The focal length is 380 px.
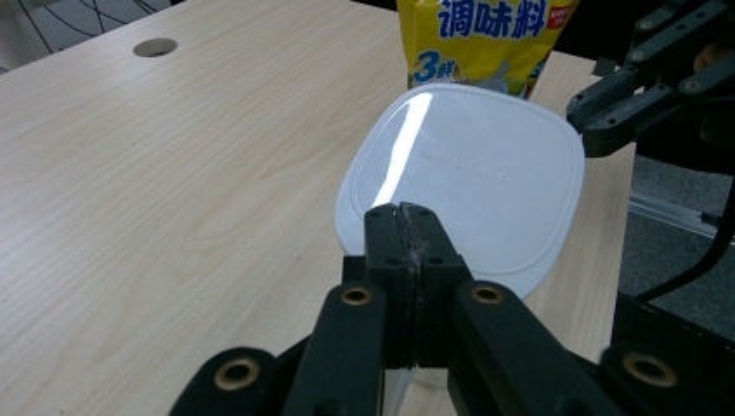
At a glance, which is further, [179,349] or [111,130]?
[111,130]

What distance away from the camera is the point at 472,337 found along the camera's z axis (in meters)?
0.065

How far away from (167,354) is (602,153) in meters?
0.255

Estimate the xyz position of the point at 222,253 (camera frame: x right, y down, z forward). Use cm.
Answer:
(-9.6, 3.0, 24.9)

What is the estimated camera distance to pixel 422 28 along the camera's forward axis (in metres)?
0.226

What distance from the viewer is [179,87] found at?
377mm

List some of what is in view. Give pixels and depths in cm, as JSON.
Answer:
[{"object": "yellow seasoning pouch", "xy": [484, 33], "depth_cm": 23.0}]

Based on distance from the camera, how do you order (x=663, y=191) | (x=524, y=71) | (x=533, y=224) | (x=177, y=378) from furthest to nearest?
(x=663, y=191) → (x=524, y=71) → (x=177, y=378) → (x=533, y=224)

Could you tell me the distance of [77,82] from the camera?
37.6cm

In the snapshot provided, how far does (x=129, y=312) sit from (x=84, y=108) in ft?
0.776

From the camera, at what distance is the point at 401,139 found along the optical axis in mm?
150

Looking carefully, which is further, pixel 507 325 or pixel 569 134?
pixel 569 134

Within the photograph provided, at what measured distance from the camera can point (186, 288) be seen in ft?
0.756

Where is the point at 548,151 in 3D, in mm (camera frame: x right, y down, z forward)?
(64, -20, 132)

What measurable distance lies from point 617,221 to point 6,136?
50.3 cm

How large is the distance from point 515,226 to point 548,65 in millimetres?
409

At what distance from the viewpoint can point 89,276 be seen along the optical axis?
23.3 centimetres

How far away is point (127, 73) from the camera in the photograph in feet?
1.284
